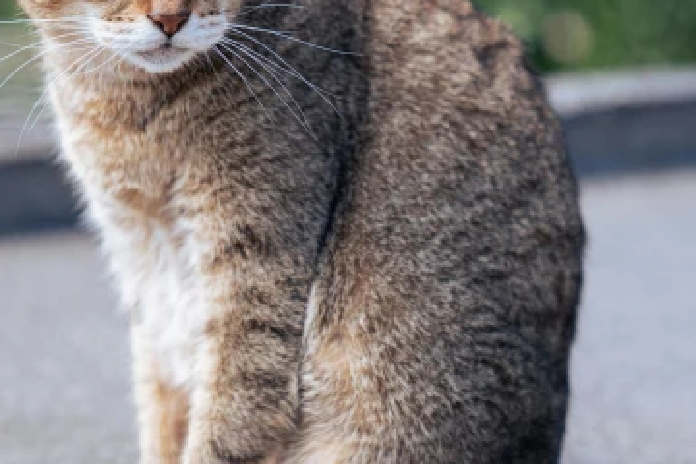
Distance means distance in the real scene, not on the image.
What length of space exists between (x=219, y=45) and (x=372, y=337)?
0.58 metres

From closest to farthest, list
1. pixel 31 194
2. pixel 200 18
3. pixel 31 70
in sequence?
pixel 200 18 < pixel 31 194 < pixel 31 70

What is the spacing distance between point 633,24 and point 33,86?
7.79 ft

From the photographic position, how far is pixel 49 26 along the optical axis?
2847mm

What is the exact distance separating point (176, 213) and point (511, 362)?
630 millimetres

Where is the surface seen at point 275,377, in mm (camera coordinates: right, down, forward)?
(-122, 246, 2740)

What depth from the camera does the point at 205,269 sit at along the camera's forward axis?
9.09 ft

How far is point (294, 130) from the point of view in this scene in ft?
9.08

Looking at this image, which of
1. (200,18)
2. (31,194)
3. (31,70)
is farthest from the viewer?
(31,70)

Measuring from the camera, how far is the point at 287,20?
9.42ft

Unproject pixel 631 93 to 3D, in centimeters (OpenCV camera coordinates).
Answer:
(94, -46, 538)

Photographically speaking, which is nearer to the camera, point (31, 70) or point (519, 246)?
point (519, 246)

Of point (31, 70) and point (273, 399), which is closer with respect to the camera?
point (273, 399)

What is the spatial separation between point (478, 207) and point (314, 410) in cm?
45

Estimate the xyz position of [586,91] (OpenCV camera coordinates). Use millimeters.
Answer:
(786, -462, 5323)

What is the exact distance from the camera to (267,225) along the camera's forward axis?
2.72 meters

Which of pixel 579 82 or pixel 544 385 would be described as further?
pixel 579 82

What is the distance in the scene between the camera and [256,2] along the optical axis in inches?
113

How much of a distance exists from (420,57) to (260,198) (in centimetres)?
42

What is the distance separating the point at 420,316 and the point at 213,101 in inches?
20.3

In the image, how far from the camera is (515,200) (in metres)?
2.82

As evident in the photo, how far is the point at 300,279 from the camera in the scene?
2733 mm

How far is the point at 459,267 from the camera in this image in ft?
9.01
